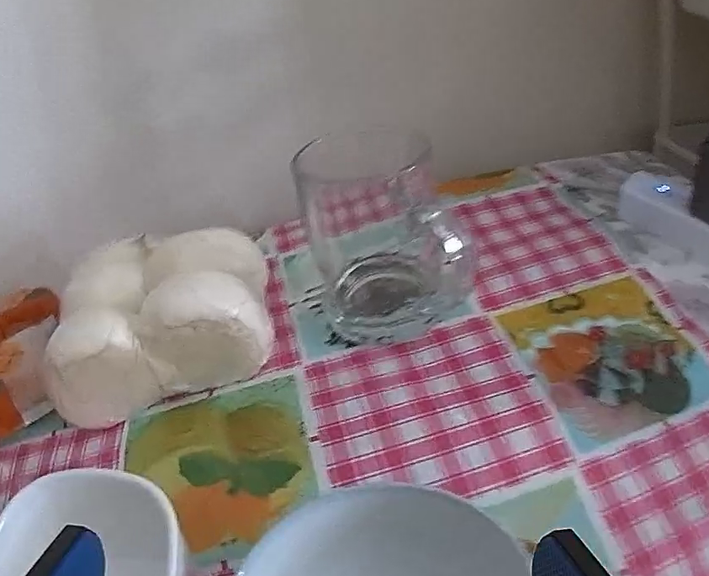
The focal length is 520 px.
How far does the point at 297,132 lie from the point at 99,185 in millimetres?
188

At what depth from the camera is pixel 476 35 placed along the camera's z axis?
1.454 ft

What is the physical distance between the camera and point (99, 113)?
0.40 metres

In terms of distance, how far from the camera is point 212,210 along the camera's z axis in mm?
480

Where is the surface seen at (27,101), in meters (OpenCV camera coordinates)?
(-0.277, -0.177, 0.367)

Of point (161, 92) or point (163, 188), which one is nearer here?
point (161, 92)

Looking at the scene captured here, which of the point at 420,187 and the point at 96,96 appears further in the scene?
the point at 96,96

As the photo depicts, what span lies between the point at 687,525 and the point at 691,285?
0.633 ft

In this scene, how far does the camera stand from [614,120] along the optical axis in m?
0.52

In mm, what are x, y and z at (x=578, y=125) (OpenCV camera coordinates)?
(246, -187, 517)

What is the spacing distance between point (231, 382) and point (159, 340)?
5.8 cm

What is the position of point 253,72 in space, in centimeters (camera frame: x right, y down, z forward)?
(-8.3, -19.1, 41.9)

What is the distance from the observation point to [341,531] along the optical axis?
0.605ft

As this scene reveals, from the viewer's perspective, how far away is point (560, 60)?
472 millimetres

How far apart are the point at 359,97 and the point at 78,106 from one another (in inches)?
9.82

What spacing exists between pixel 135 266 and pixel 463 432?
0.23 metres

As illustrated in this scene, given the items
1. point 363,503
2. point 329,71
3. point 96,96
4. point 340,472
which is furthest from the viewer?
point 329,71

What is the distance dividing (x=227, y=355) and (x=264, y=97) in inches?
9.92

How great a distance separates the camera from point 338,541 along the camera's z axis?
0.603 ft

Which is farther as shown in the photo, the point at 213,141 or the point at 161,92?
the point at 213,141

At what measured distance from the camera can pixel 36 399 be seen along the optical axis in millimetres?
307

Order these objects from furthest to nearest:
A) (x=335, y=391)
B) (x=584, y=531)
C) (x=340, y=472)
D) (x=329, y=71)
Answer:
1. (x=329, y=71)
2. (x=335, y=391)
3. (x=340, y=472)
4. (x=584, y=531)

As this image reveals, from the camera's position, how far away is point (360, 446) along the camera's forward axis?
0.26 metres
